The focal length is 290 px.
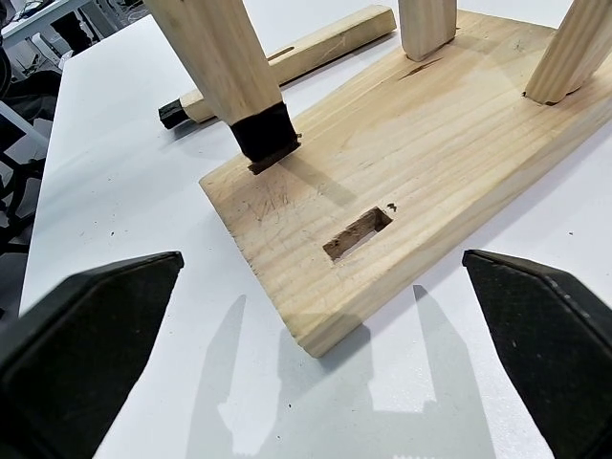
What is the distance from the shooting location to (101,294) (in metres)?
0.064

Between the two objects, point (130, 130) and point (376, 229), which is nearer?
point (376, 229)

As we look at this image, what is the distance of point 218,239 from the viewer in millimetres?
200

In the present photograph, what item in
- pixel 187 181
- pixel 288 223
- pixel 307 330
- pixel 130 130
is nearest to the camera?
pixel 307 330

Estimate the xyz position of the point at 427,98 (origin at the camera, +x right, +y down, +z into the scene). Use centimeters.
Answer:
(6.7, -8.8, 17.6)

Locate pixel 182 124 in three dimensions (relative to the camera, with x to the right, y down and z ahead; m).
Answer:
(-0.142, -0.125, 0.307)

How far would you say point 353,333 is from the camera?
140 millimetres

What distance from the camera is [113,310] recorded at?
0.219 ft

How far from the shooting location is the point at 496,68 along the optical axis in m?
0.173

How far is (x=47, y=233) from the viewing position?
0.871 ft

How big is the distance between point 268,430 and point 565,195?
182 millimetres

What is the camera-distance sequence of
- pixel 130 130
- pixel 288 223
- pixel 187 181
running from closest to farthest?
pixel 288 223
pixel 187 181
pixel 130 130

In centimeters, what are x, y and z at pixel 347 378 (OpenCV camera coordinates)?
(1.4, 6.0, 13.0)

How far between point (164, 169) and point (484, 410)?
0.289 metres

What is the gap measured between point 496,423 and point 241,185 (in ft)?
0.555

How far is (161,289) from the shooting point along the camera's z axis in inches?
3.37

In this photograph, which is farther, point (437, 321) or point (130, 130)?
point (130, 130)

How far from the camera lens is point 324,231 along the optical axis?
141 mm

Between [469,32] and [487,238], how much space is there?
0.157 metres

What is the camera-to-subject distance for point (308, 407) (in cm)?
12.9

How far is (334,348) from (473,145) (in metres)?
0.121

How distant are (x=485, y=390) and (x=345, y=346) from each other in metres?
0.058

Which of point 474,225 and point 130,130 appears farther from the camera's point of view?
point 130,130
